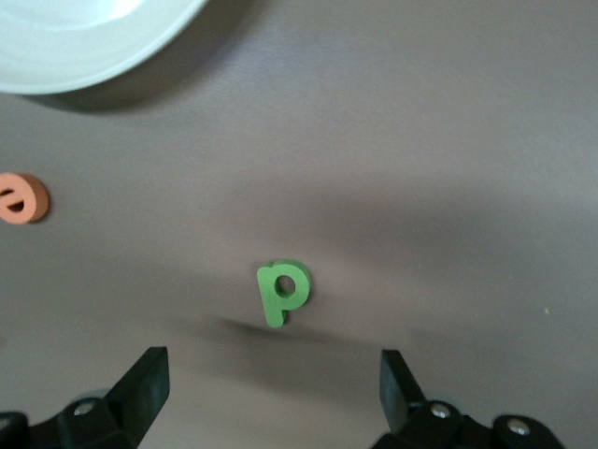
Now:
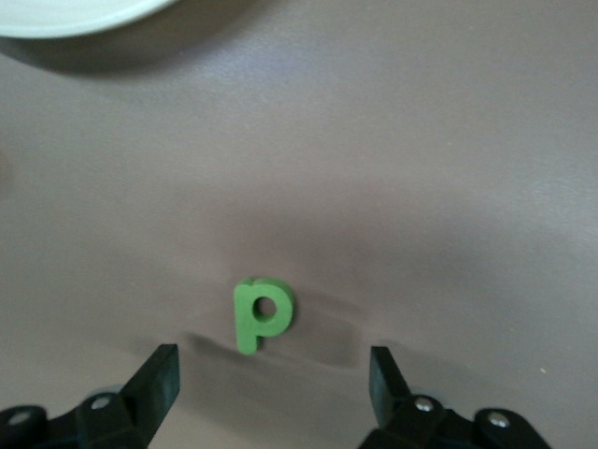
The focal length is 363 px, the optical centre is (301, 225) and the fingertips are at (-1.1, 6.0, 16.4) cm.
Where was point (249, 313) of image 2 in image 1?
[272, 291]
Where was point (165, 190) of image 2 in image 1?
[187, 196]
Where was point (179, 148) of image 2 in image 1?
[194, 159]
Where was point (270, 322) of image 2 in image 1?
[291, 297]
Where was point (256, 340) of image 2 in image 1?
[282, 314]
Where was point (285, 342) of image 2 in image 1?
[307, 313]
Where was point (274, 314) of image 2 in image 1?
[294, 290]
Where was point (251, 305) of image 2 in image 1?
[273, 284]
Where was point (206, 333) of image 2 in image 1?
[239, 312]
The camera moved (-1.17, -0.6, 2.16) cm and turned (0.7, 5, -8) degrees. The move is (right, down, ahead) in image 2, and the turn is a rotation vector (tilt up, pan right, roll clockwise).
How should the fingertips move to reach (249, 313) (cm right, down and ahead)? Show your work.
Same point in image 1: (272, 291)
Lens distortion: small
Without the rotation = (272, 291) rotated by (-0.7, -5, 8) degrees = (230, 289)
Shift in y = 289 - 313 = -24 px
Pixels from centre = 289 - 225 = 64 px
Depth = (focal length * move down - pixels from centre * move ahead) / shift = (363 * (-0.6) - 64 * 2.16) / (-24) = (-217.8 - 138.24) / (-24) = -356.04 / (-24) = 14.8 cm
Right of the camera = (x - centre x) * depth / focal length = (249 - 301) * 14.8 / 363 = -2.1 cm
Down from the camera = (y - centre y) * depth / focal length = (313 - 225) * 14.8 / 363 = 3.6 cm
Offset = (right, down, depth) - fingertips = (-2.1, 3.6, 14.8) - (-1.1, 6.0, 16.4) = (-1.0, -2.4, -1.6) cm
If I closed now, would that point be between the fingertips? no
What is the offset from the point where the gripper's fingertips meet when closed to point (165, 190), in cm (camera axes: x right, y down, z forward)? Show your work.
Same point in image 1: (187, 196)
Lens distortion: small
Without the rotation = (187, 196) rotated by (-0.7, -5, 8) degrees = (156, 181)
Shift in x = 156 - 165 = -9 px, too small to triangulate
Depth ~ 14.9 cm
Right of the camera = (x - centre x) * depth / focal length = (165 - 301) * 14.9 / 363 = -5.6 cm
Down from the camera = (y - centre y) * depth / focal length = (190 - 225) * 14.9 / 363 = -1.4 cm
Offset = (right, down, depth) - fingertips = (-5.6, -1.4, 14.9) - (-1.1, 6.0, 16.4) = (-4.5, -7.4, -1.5) cm
If I closed now, would that point be between the fingertips? no
